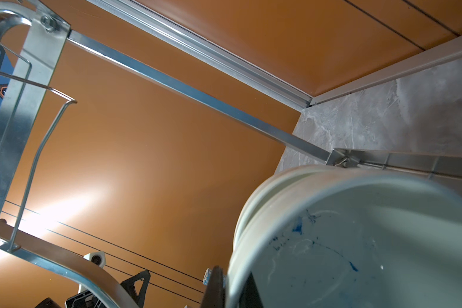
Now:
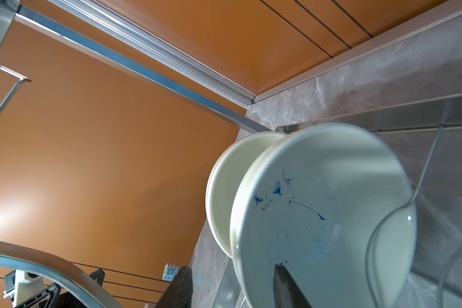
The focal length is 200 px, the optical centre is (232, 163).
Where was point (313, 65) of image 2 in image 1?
[392, 61]
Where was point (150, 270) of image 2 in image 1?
[194, 270]
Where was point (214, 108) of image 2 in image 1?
[257, 126]
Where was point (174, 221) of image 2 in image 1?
[218, 226]
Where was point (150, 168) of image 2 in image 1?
[198, 171]
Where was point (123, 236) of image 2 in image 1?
[172, 233]
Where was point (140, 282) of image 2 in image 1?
[184, 279]
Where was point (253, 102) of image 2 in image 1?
[308, 105]
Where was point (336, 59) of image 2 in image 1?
[431, 53]
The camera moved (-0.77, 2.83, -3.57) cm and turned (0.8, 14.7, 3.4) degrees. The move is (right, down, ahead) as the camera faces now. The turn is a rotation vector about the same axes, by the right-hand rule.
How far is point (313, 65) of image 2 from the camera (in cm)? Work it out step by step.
In image 1: (392, 61)
Lens distortion: small, but non-square pixels can throw off triangulation
Depth by eye ≈ 39.0 cm
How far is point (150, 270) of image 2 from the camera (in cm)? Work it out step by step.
In image 1: (194, 270)
Lens distortion: small, but non-square pixels can throw off triangulation
Depth by eye ≈ 63.4 cm
